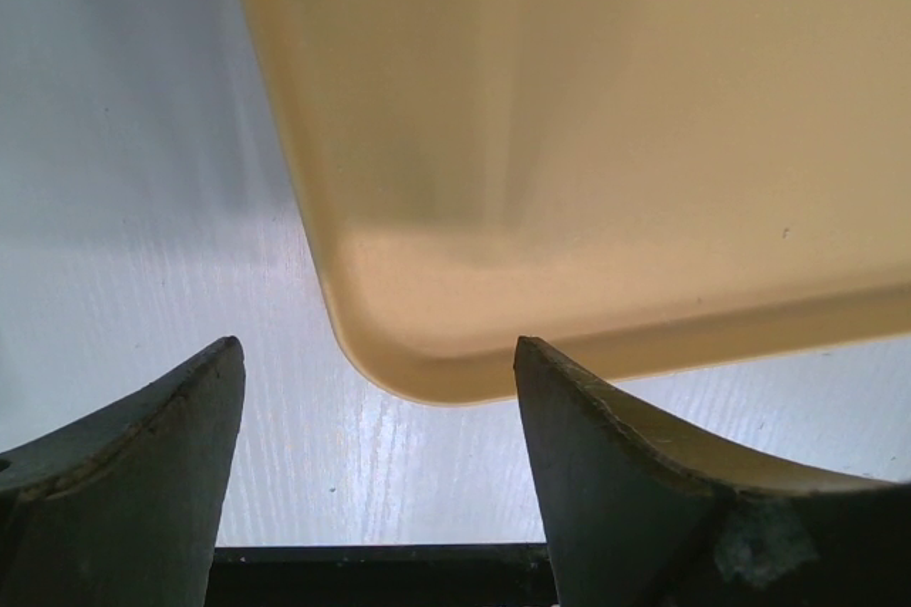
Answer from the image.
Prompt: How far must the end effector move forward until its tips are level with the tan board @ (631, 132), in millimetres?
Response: 44

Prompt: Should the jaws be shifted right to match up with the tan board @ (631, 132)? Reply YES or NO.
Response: YES

